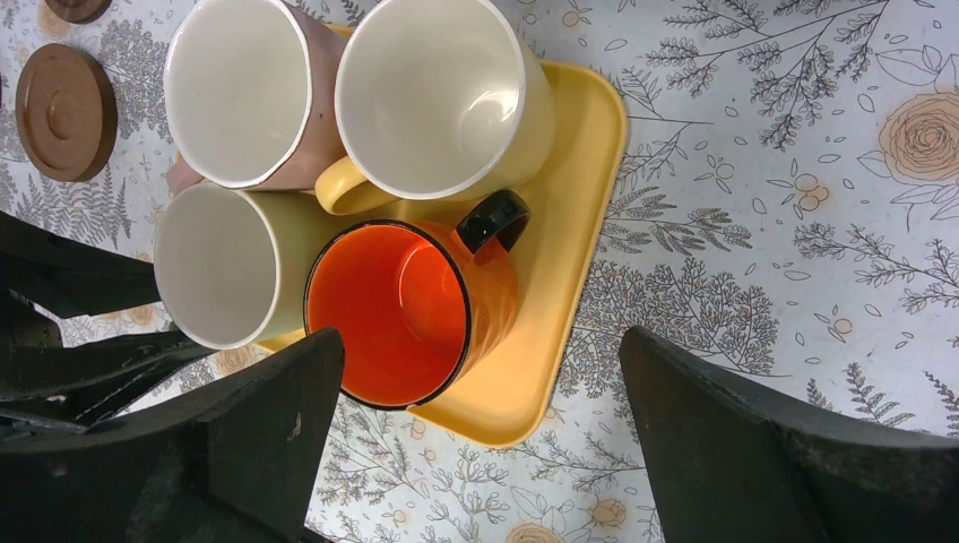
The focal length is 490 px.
> Tell me whether the jaws would still fall short of the orange cup seen at x=411, y=287 once pushed 21cm along their axis. True or false?
false
> Tell me whether the jaws would still fall short of the yellow tray seen at x=491, y=407 once pushed 2cm along their axis. True or false?
true
> In a straight line, how far is the cream-yellow cup seen at x=445, y=95 from the fingertips? Report lengths in centimeters. Leave out the unit.
15.9
